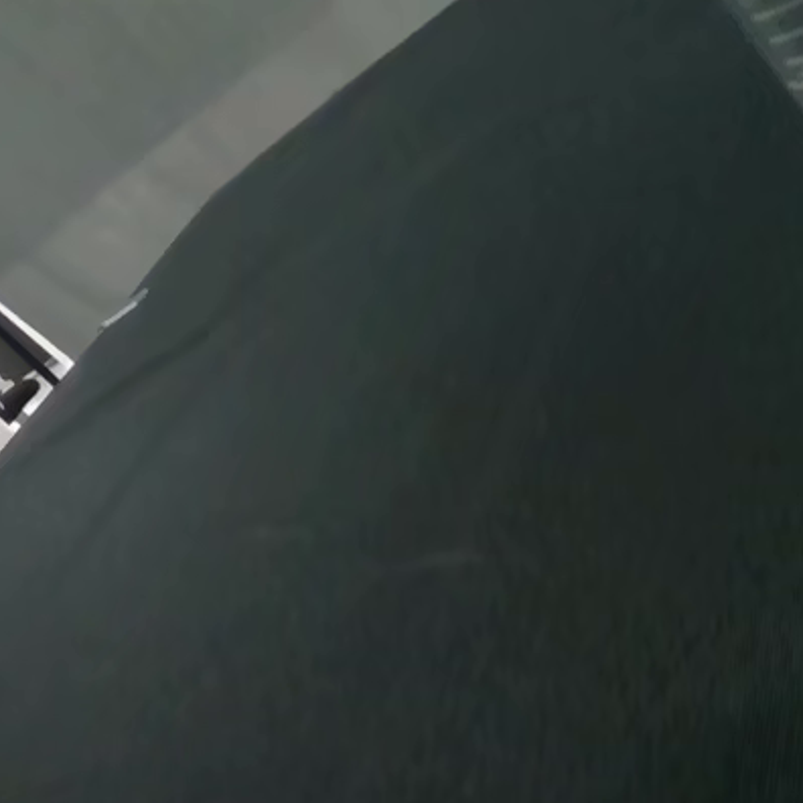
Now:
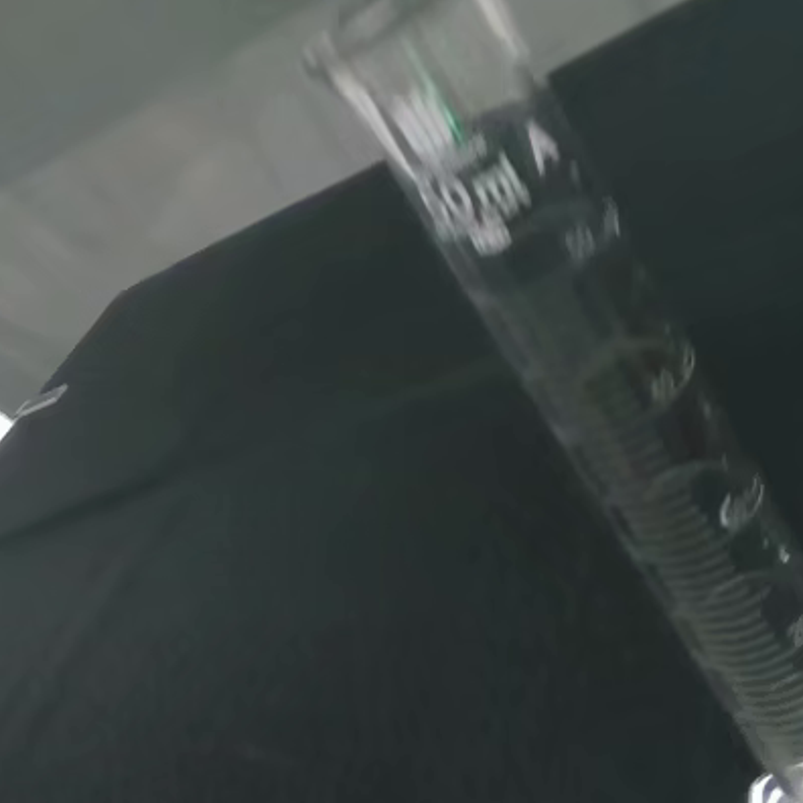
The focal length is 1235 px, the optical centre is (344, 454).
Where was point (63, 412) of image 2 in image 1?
[143, 309]
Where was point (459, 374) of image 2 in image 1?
[527, 122]
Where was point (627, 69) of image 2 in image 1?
out of view
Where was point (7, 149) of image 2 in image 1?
[130, 130]
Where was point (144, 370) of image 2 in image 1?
[218, 247]
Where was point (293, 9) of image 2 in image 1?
out of view
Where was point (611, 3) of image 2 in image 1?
out of view
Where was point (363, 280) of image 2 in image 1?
[436, 91]
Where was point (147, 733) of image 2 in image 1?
[165, 548]
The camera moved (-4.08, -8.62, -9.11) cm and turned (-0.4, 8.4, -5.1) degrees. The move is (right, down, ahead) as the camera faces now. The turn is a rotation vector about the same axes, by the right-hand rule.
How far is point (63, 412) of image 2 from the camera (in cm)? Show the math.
Same point in image 1: (143, 309)
Lens distortion: small
Corrected for the turn = (143, 309) rotated by (0.4, -8.4, 5.1) degrees = (-34, 269)
Parallax in y = 269 − 412 = -143 px
Pixels from centre = 269 − 454 = -185 px
Depth = (focal length × move down − pixels from centre × move ahead) ÷ parallax = (1235 × (-8.62) − (-185) × (-9.11)) ÷ (-143) = (-10645.7 − 1685.35) ÷ (-143) = -12331.05 ÷ (-143) = 86.2 cm
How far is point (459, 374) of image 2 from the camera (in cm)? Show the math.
Same point in image 1: (527, 122)
Lens distortion: small
Corrected for the turn = (527, 122) rotated by (0.4, -8.4, 5.1) degrees = (374, 126)
Parallax in y = 126 − 374 = -248 px
Pixels from centre = 126 − 454 = -328 px
Depth = (focal length × move down − pixels from centre × move ahead) ÷ parallax = (1235 × (-8.62) − (-328) × (-9.11)) ÷ (-248) = (-10645.7 − 2988.08) ÷ (-248) = -13633.78 ÷ (-248) = 55.0 cm
